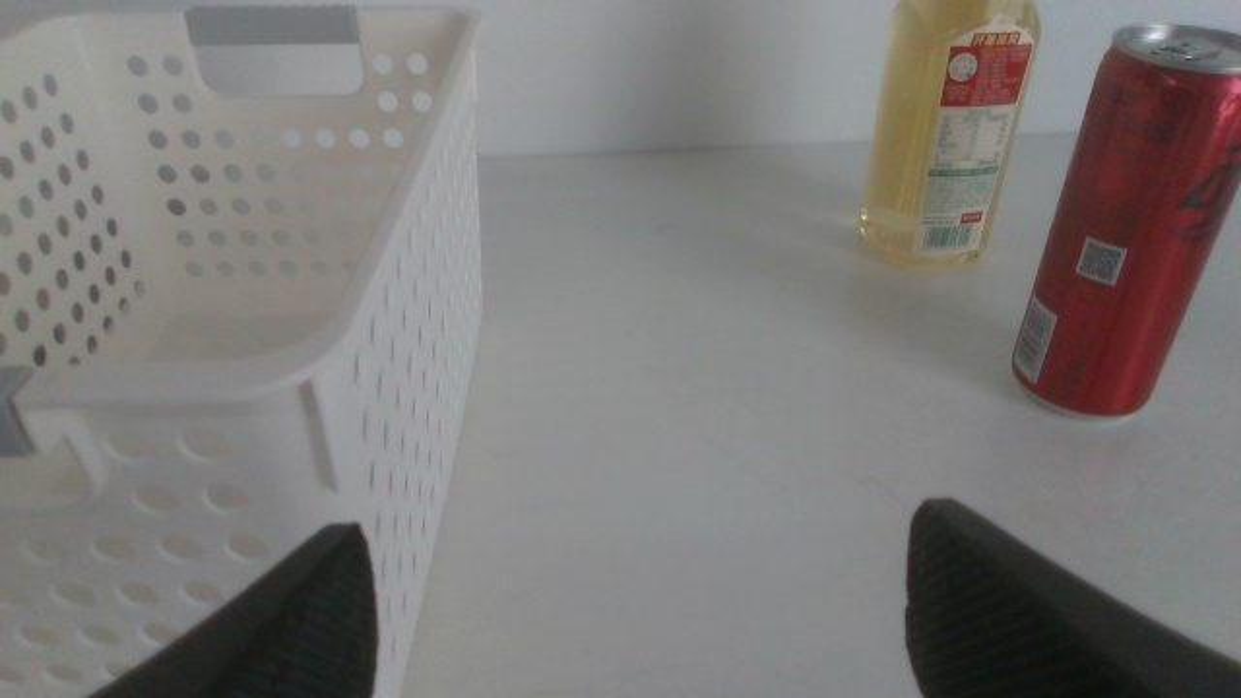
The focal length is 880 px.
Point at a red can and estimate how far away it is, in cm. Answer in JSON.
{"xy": [1152, 177], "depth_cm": 29.9}
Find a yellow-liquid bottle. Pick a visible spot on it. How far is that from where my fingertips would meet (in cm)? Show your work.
Where the fingertips would meet: at (656, 565), depth ≈ 11.9 cm
Yellow-liquid bottle: at (962, 39), depth ≈ 39.5 cm
Ahead = object depth - fingertip depth = 39.5 - 11.9 = 27.6 cm
Right of the fingertips ≈ 14.5 cm
Down from the fingertips ≈ -16.9 cm
Straight-line distance = √(ahead² + right² + down²) = √(27.6² + 14.5² + (-16.9)²) = 35.5 cm
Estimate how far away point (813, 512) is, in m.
0.32
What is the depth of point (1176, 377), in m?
0.39
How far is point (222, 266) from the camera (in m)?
0.42
